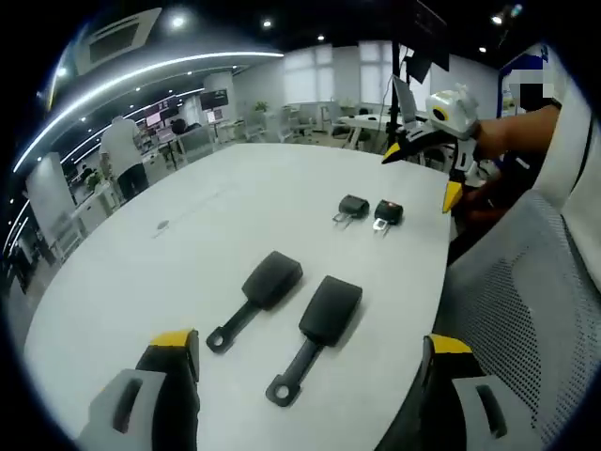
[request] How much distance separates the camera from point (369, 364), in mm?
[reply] 176 mm.
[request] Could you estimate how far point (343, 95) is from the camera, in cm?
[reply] 346.4 cm.
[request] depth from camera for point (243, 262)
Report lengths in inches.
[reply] 11.7 in.
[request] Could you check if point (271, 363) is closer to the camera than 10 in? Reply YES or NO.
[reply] YES.
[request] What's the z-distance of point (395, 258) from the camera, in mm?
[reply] 290 mm.
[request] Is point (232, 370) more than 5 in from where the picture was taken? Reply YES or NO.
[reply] YES.
